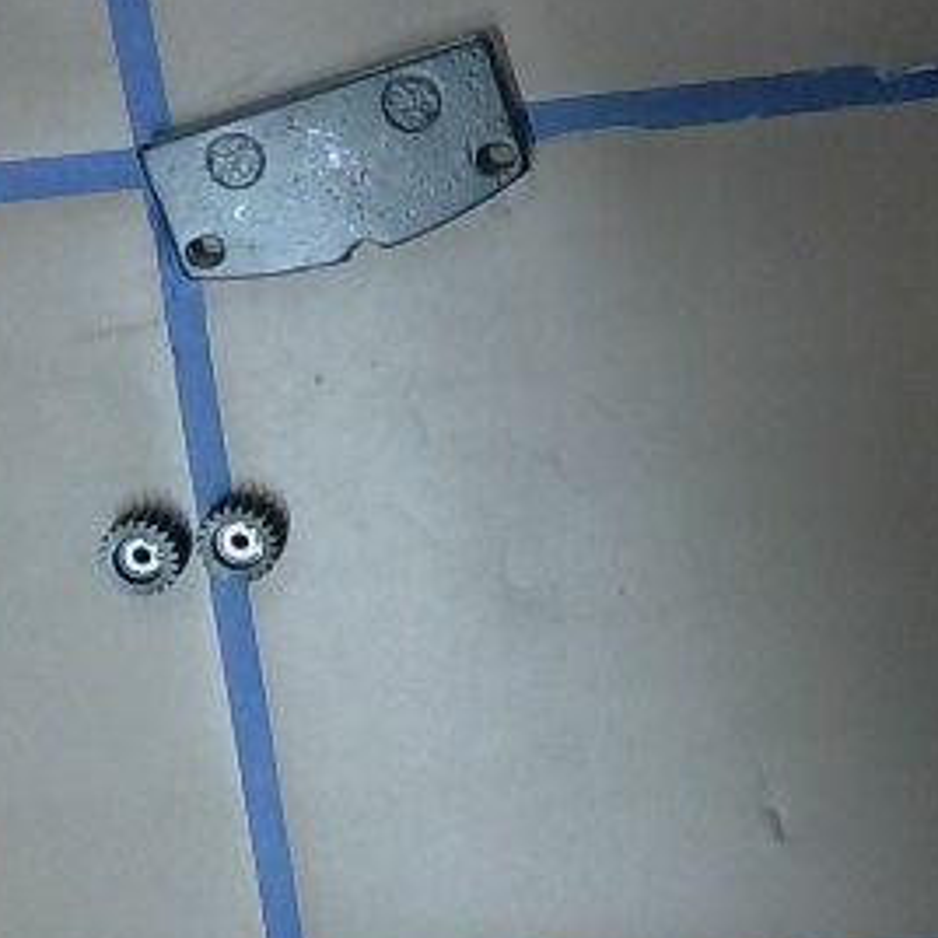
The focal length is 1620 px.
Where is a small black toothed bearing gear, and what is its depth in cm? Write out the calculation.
Position in the image: (148, 547)
Edges: (115, 581), (177, 519)
Size in pixels = sqrt((177 - 115)^2 + (581 - 519)^2) = 88 px
Actual size: about 2.3 cm
Distance from the camera = focal length * actual size / size in pixels = 1620 * 2.3 / 88 = 42.3 cm
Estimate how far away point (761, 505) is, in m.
0.422
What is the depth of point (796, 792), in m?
0.442
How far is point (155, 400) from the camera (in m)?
0.417
